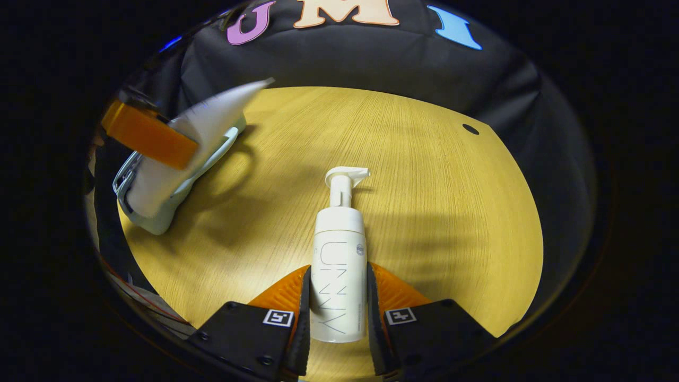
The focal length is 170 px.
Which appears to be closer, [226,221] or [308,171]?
[226,221]

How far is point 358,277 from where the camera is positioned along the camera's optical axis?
11.0 centimetres

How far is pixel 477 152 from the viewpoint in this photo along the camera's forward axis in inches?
10.57

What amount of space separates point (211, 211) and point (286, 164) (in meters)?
0.13

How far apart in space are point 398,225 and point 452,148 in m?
0.23

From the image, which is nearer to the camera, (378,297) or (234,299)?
(378,297)

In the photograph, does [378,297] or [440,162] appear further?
[440,162]

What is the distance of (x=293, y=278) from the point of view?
0.11 meters

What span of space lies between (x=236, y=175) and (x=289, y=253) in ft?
0.53

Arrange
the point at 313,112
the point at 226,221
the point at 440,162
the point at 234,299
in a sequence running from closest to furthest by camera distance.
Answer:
the point at 234,299, the point at 226,221, the point at 440,162, the point at 313,112

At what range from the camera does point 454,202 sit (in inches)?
7.40

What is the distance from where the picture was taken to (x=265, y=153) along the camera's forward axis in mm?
253

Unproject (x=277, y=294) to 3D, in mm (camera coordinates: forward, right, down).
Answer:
(88, -40, 73)

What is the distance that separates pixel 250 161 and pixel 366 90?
490 millimetres

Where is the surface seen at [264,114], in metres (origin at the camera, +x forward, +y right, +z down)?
(0.362, -0.192, -0.237)

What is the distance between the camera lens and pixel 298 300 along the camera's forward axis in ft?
0.28

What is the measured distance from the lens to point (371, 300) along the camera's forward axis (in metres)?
0.09

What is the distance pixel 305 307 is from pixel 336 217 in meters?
0.08

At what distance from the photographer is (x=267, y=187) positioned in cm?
20.7

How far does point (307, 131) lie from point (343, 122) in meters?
0.07

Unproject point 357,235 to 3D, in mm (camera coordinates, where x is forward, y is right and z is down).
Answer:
(129, 14, 36)

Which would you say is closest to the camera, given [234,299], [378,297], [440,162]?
[378,297]

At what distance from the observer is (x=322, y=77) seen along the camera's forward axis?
50.4cm
